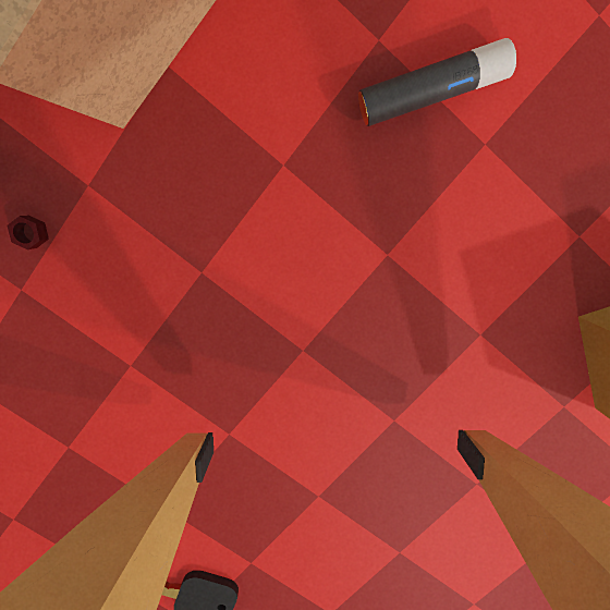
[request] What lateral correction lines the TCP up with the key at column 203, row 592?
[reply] The arm's lateral step to align the jaws with the key at column 203, row 592 is 55 mm to the left.
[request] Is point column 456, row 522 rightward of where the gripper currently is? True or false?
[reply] true
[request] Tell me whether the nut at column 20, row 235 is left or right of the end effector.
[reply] Relative to the gripper, the nut at column 20, row 235 is on the left.
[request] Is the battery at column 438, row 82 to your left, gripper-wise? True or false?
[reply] false
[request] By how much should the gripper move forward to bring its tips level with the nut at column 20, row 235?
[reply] The remaining forward travel before the fingers are even with the nut at column 20, row 235 is 11 mm.
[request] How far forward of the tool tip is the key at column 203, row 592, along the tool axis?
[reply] The gripper's remaining advance to be level with the key at column 203, row 592 is 21 mm.
